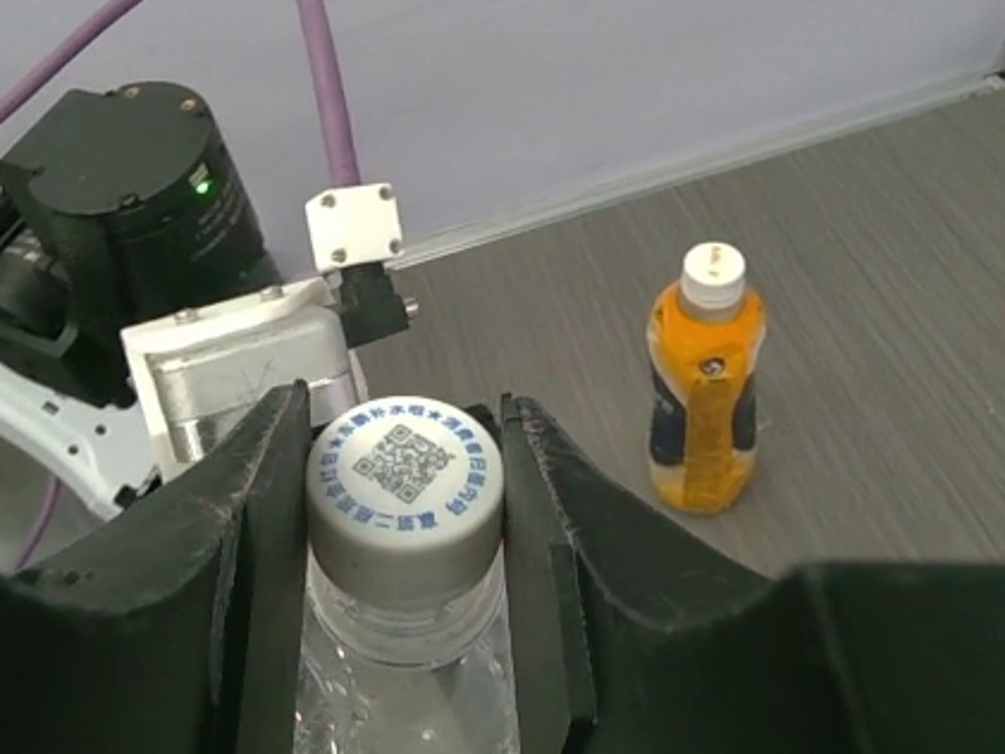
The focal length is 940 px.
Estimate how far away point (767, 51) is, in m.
0.81
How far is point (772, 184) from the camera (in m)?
0.78
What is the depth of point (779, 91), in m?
0.84
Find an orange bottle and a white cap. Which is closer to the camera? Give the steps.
Orange bottle: at (707, 313), depth ≈ 46.4 cm
White cap: at (407, 473), depth ≈ 12.6 cm
Compare the depths: 12.6 < 46.4
Closer: white cap
